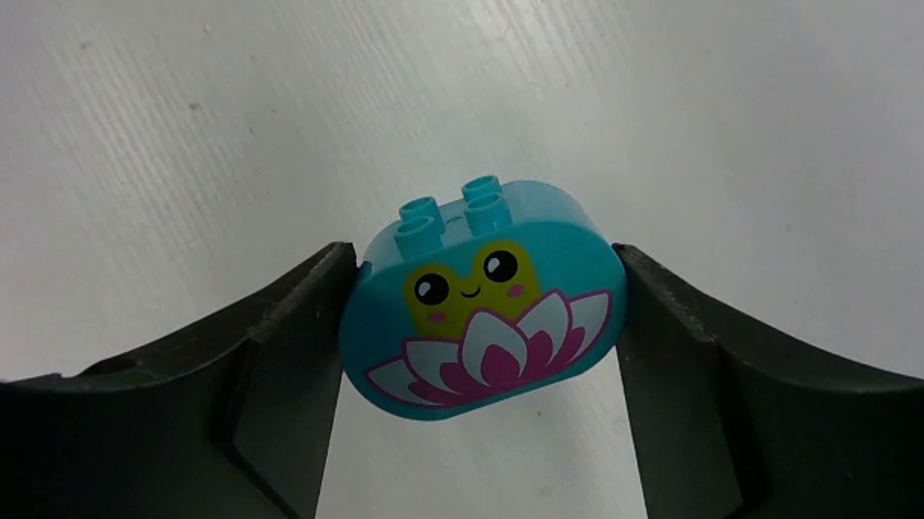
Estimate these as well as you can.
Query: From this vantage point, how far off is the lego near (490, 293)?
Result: 12 centimeters
